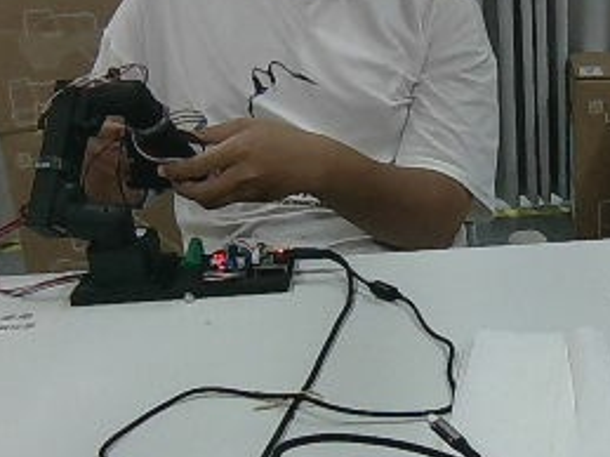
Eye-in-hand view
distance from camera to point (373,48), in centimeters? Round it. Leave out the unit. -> 138
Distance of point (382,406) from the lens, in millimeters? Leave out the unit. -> 797
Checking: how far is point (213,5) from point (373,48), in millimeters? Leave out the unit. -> 210
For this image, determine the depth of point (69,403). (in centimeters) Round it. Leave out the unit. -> 85
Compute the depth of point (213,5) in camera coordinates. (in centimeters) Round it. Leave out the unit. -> 143
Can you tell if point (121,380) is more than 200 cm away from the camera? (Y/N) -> N
